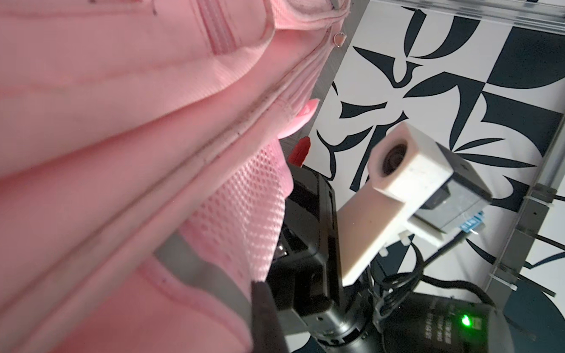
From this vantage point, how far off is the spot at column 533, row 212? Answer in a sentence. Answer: Its depth is about 63.8 centimeters.
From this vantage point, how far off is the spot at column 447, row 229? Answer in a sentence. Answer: Its depth is about 16.3 centimeters.
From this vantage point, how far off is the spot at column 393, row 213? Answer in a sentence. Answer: Its depth is about 15.9 centimeters.
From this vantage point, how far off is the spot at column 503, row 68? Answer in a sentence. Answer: Its depth is about 67.3 centimeters.
